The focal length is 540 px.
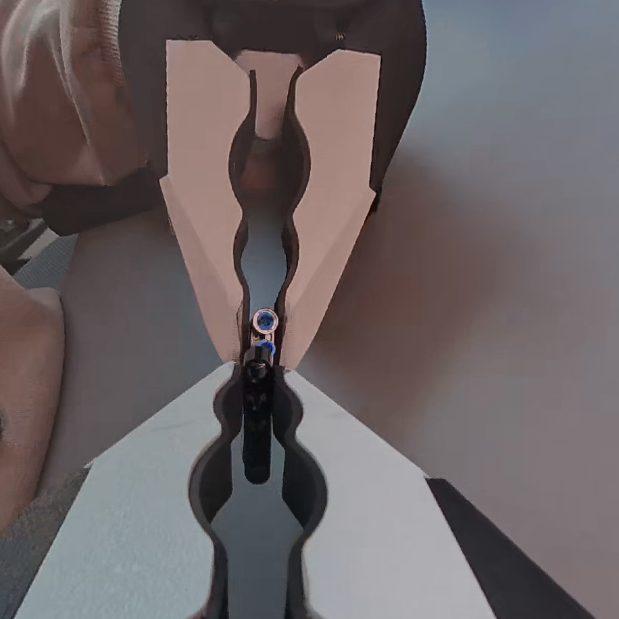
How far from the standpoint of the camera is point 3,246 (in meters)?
0.425

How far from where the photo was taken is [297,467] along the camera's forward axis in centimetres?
9.9

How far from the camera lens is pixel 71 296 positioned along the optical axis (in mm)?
346

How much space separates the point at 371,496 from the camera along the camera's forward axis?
8.6 cm

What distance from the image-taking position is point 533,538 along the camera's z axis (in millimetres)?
134

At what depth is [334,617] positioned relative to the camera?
2.52 inches

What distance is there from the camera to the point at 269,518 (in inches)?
6.89

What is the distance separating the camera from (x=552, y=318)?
169 millimetres

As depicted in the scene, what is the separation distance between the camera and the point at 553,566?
127mm
